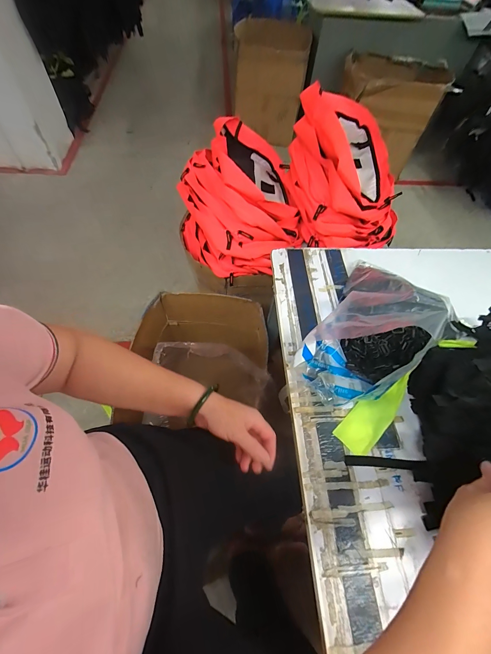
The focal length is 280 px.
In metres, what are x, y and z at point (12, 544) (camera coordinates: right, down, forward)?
(-0.152, 0.142, 0.185)

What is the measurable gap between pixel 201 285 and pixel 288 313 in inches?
23.92

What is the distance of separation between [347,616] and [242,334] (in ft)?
2.918

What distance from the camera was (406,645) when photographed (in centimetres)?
20.3

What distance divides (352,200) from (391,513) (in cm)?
74.3

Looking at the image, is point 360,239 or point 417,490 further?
point 360,239

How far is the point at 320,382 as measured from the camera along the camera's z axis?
490 millimetres

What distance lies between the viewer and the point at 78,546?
0.722ft

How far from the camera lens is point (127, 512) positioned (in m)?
0.330

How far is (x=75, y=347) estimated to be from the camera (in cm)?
35.6

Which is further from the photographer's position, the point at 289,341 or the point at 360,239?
the point at 360,239

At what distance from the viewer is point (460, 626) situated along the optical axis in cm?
19.7

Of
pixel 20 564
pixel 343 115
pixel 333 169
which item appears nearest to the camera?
pixel 20 564

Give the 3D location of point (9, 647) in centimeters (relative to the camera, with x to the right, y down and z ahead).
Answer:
(-13.3, 18.1, 16.0)

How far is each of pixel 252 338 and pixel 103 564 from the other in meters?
0.967

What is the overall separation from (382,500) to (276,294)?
0.406m

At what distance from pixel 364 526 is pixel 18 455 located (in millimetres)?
430

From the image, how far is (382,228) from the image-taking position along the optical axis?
0.888m

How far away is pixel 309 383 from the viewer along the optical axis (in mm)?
493

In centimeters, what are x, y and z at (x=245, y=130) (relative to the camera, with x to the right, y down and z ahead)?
(0.1, -65.8, 94.9)

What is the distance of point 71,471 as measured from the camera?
240mm

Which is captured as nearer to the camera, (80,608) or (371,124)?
(80,608)

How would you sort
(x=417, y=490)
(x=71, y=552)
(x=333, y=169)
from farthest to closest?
(x=333, y=169), (x=417, y=490), (x=71, y=552)
